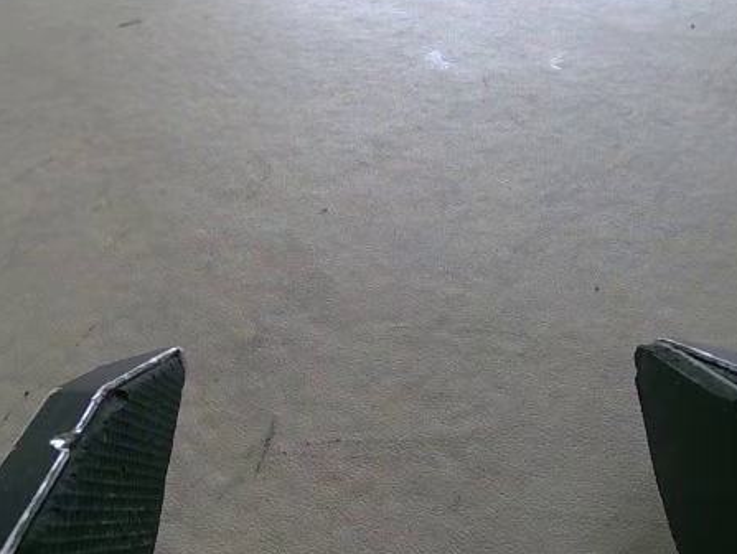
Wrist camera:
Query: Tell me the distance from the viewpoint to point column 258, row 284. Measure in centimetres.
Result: 14 centimetres.
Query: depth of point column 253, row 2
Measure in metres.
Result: 0.25 metres.
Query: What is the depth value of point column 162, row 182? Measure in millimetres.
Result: 171 millimetres.
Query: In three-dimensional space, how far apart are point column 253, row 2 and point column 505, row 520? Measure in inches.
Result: 9 inches.
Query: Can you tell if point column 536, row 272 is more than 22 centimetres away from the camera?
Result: No.
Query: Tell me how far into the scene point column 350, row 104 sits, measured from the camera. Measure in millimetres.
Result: 189 millimetres.
